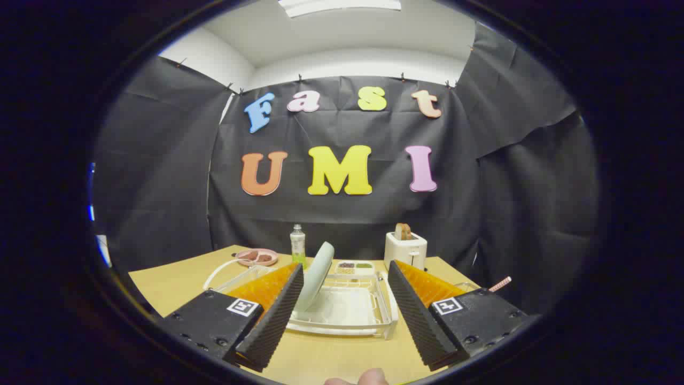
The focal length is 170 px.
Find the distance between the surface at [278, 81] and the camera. 39.1 in
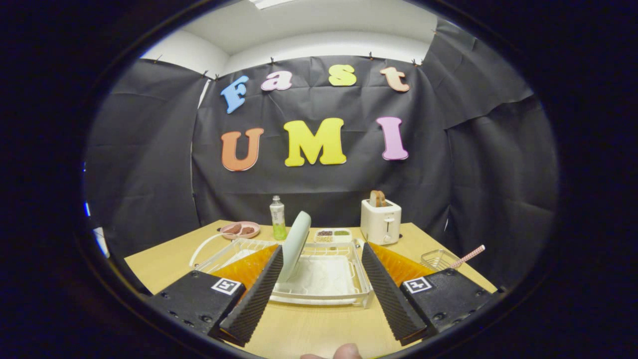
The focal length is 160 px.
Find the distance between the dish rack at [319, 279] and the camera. 13.3 in
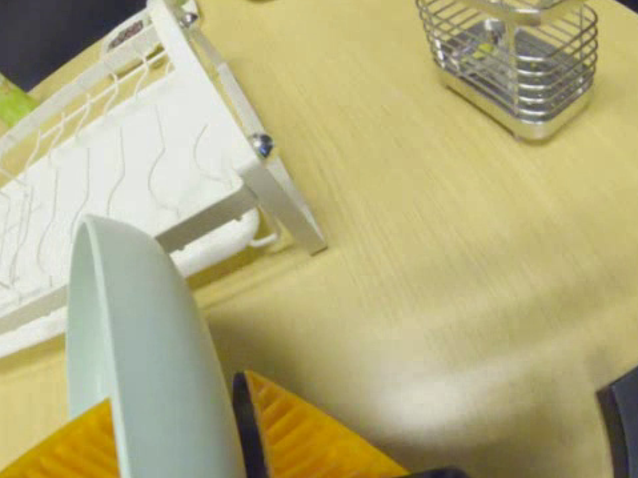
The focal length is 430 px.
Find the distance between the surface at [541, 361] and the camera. 6.2 in
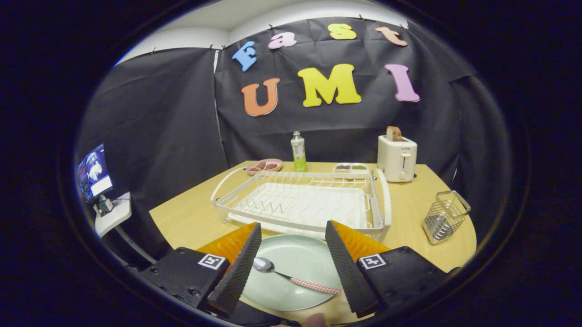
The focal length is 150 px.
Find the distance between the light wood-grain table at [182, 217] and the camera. 13.8 in
